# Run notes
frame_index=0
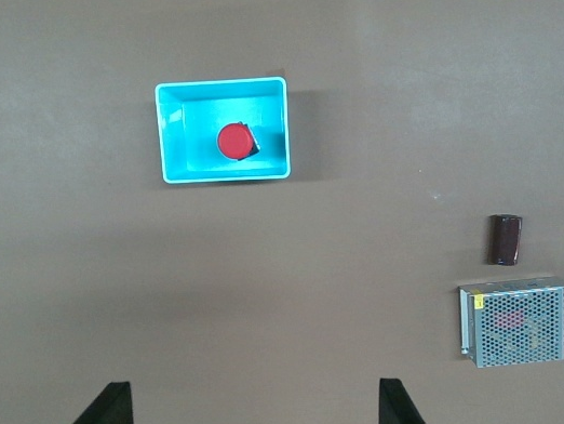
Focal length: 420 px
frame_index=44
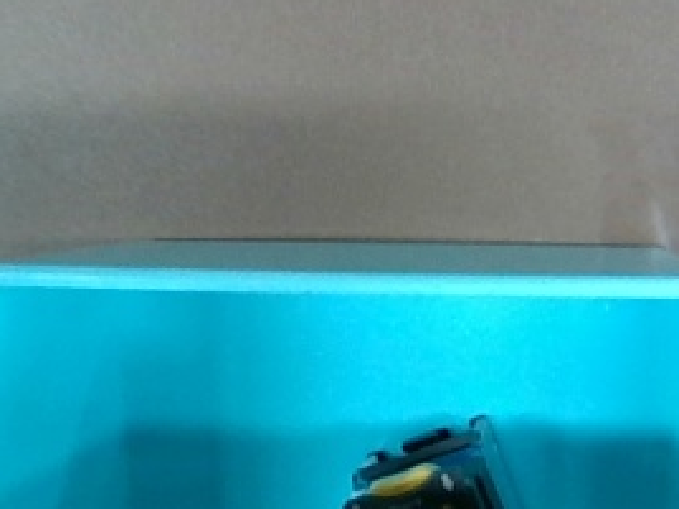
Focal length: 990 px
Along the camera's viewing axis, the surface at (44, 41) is 22.6 cm out.
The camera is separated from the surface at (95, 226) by 23.1 cm.
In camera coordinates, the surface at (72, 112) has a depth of 22.7 cm.
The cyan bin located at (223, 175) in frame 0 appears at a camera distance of 49.5 cm.
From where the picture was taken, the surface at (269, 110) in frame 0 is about 52.7 cm away.
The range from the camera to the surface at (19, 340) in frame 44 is 19.2 cm.
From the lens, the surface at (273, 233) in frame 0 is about 54.9 cm away.
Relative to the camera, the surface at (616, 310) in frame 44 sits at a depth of 21.3 cm.
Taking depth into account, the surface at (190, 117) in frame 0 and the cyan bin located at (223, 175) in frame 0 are 9.7 cm apart.
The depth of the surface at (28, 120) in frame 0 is 54.4 cm.
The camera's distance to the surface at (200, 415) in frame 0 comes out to 59.0 cm.
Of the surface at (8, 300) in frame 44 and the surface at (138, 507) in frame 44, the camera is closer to the surface at (8, 300) in frame 44.
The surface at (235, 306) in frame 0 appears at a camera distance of 56.5 cm.
